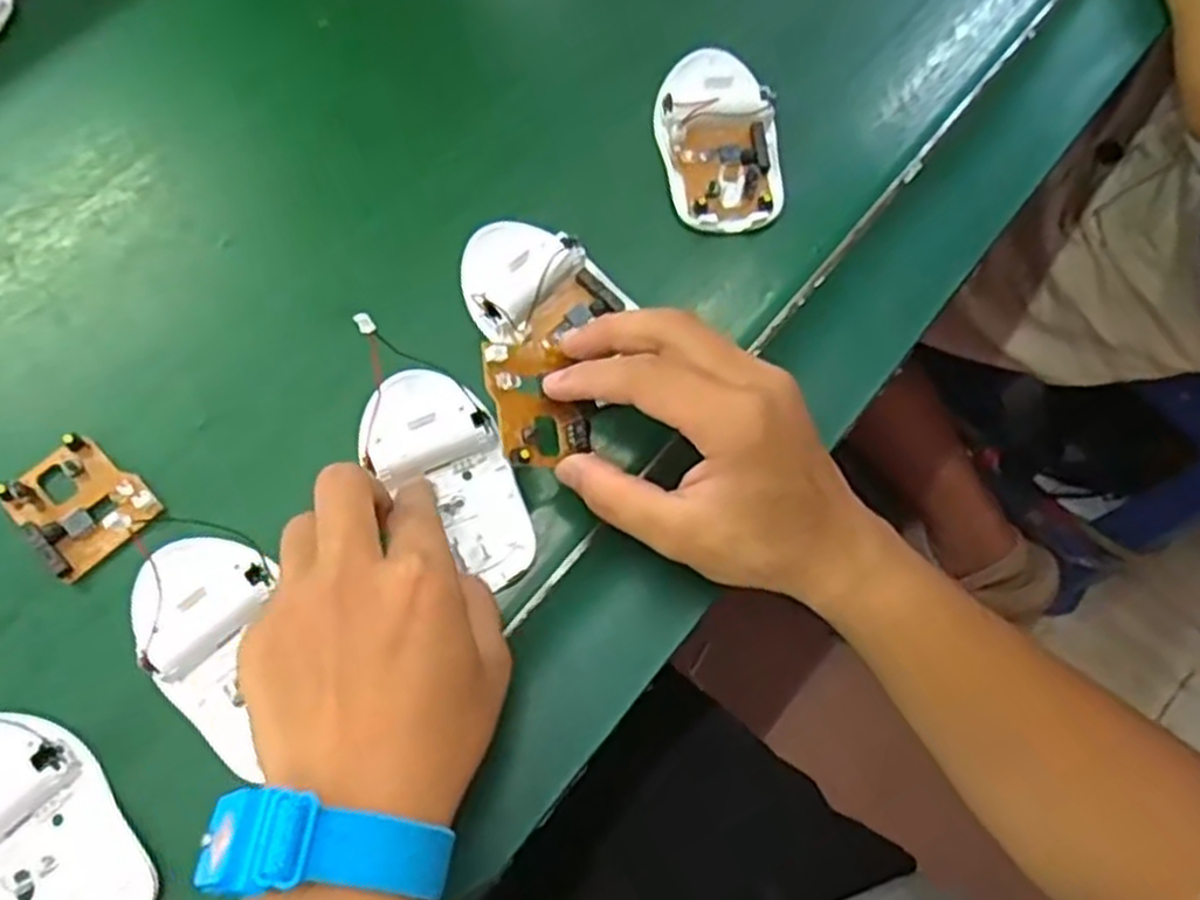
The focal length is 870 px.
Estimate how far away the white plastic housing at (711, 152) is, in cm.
41.8
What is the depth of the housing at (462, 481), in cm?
35.9
